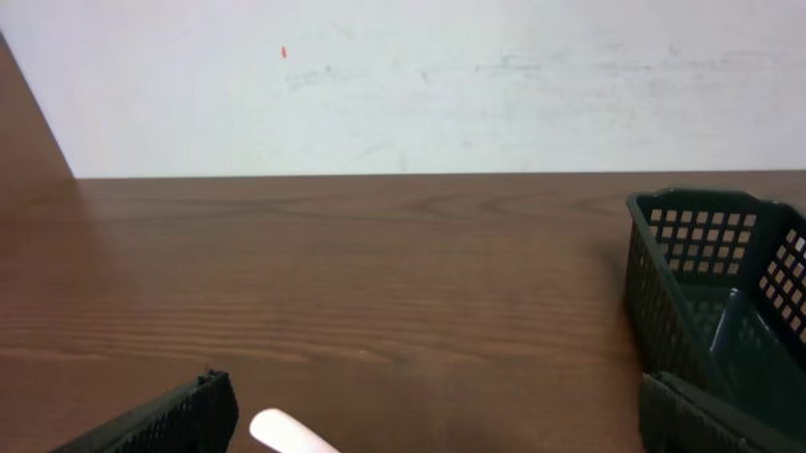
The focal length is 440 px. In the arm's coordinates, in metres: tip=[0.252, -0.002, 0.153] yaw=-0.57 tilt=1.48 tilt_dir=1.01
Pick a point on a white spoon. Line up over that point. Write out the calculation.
White spoon: at (277, 429)
Where the gripper would land: below the picture
Gap right in the picture ≈ -0.099 m
Gap up in the picture ≈ 0.106 m
Picture right, in the arm's axes = (cos(yaw), sin(yaw)) = (cos(-0.57), sin(-0.57)) = (0.842, -0.540)
Picture up, in the arm's axes = (-sin(yaw), cos(yaw)) = (0.540, 0.842)
Move = gap right × picture right + gap up × picture up = -0.099 × (0.842, -0.540) + 0.106 × (0.540, 0.842) = (-0.026, 0.143) m
New position = tip + move = (0.252, -0.002) + (-0.026, 0.143) = (0.226, 0.141) m
Length of the move = √((-0.026)² + 0.143²) = 0.145 m
Lined up before the move (within 0.02 m)? 0.145 ≥ 0.02, so no
